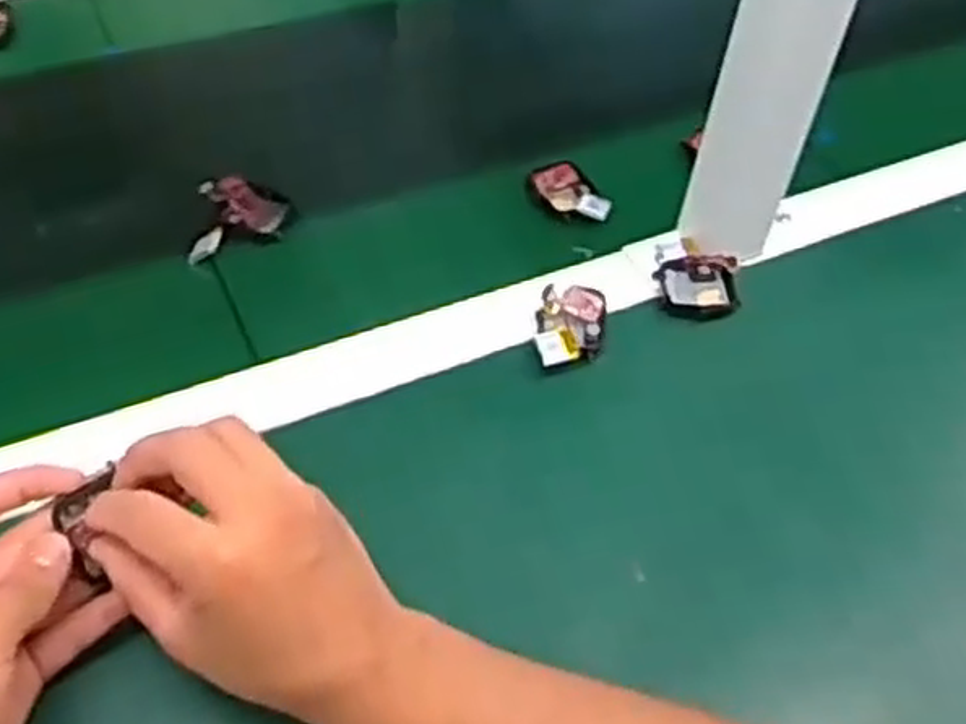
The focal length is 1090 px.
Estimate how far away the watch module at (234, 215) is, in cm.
65.7
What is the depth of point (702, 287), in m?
0.64
